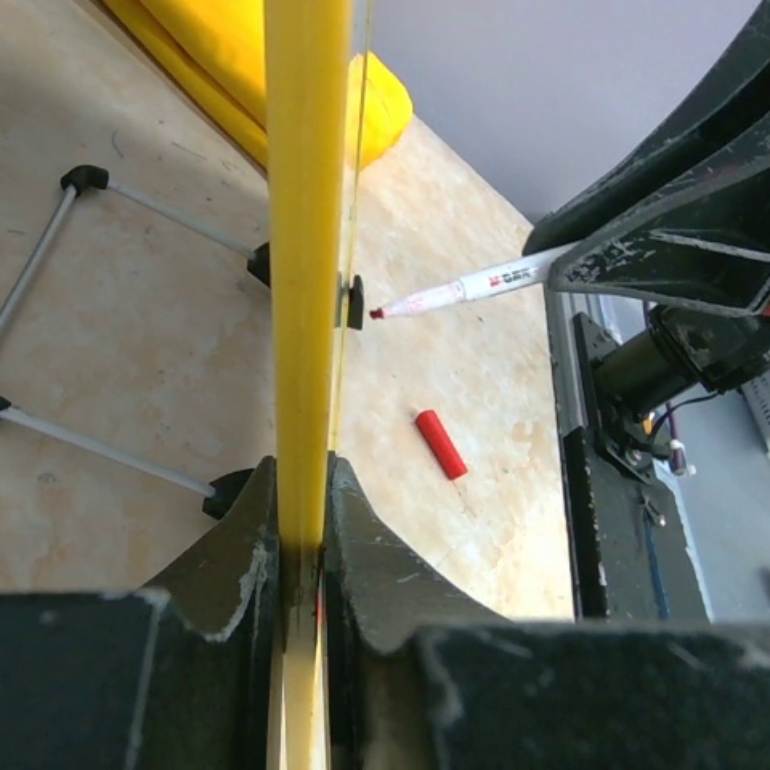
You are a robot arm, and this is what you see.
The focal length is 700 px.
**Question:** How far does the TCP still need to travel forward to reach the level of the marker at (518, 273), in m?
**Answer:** About 0.101 meters.

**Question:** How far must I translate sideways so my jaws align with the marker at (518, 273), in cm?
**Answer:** 7.4 centimeters to the right.

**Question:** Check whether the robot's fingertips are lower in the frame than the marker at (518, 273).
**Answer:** Yes.

